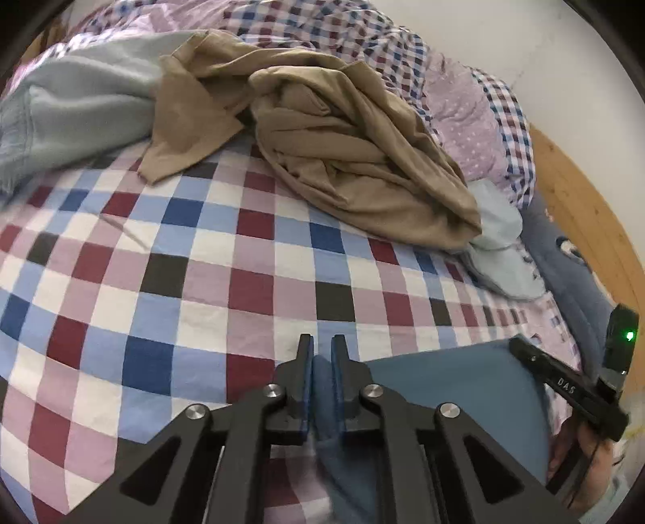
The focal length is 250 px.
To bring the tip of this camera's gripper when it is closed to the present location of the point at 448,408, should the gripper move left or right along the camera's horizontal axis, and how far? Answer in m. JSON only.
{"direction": "right", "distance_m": 0.043}

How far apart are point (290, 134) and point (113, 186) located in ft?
0.469

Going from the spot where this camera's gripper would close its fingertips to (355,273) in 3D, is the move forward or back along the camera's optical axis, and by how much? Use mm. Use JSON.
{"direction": "forward", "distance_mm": 37}

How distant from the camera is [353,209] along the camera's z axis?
183 mm

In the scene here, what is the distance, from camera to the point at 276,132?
16.7 centimetres

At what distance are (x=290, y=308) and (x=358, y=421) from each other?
0.077m

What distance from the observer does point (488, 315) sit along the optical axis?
23.1 centimetres

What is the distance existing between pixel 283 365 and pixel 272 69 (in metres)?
0.205

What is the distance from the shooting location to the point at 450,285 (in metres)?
0.215

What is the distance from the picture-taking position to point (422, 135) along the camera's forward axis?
20.6 centimetres

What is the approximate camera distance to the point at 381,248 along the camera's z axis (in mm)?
193

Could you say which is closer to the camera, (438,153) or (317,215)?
(317,215)

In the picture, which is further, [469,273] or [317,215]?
[469,273]

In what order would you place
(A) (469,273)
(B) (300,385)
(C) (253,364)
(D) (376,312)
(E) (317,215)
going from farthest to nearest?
(A) (469,273) > (E) (317,215) > (D) (376,312) > (C) (253,364) > (B) (300,385)

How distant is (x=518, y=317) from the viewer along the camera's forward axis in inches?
10.79

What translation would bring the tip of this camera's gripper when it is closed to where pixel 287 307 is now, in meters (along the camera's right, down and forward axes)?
(-0.016, -0.019, 0.004)

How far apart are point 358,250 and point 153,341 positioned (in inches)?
5.75

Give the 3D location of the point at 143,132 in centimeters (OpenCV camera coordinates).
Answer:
(-15.8, -13.4, 15.4)

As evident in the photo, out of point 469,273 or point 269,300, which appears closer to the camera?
point 269,300

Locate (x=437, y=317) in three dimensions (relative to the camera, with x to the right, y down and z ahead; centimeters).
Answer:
(9.8, 3.0, 18.3)

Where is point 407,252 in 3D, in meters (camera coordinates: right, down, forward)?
(0.079, -0.024, 0.206)

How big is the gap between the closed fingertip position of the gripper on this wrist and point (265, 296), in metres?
0.038

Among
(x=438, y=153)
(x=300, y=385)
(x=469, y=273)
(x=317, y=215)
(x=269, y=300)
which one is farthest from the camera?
(x=469, y=273)

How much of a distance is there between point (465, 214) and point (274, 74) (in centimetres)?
21.7

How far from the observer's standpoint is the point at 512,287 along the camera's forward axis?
29.6cm

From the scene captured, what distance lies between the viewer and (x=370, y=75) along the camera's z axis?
16.3 centimetres
